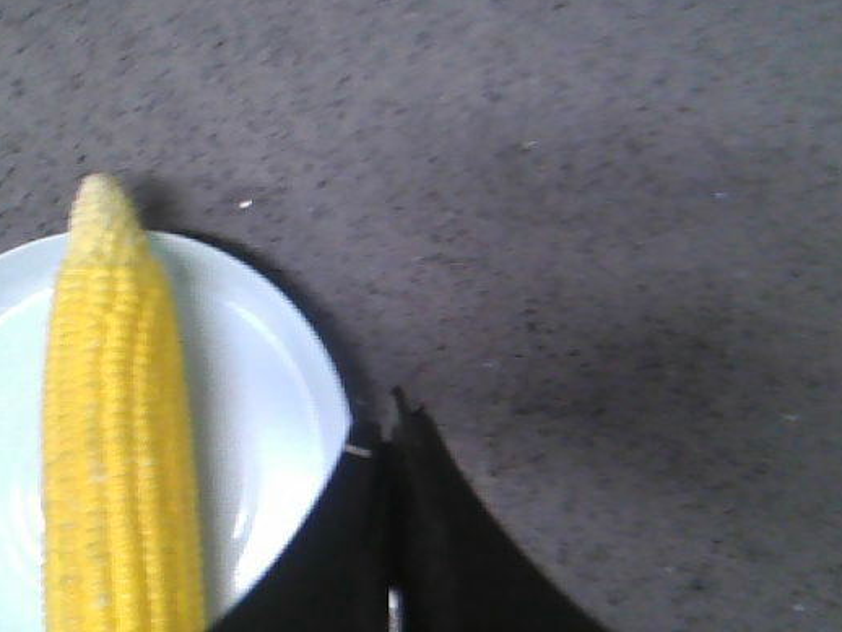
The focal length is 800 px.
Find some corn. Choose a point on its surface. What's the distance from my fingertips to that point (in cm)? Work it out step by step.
Where the fingertips would meet: pixel (400, 481), depth ≈ 11.7 cm
Corn: pixel (122, 590), depth ≈ 24.6 cm
Ahead = object depth - fingertip depth = 24.6 - 11.7 = 12.9 cm
Right of the fingertips ≈ -8.1 cm
Down from the fingertips ≈ 6.8 cm
Distance = √(ahead² + right² + down²) = √(12.9² + (-8.1)² + 6.8²) = 16.7 cm
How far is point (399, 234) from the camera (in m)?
0.313
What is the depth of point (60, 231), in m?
0.318
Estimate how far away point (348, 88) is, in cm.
32.4
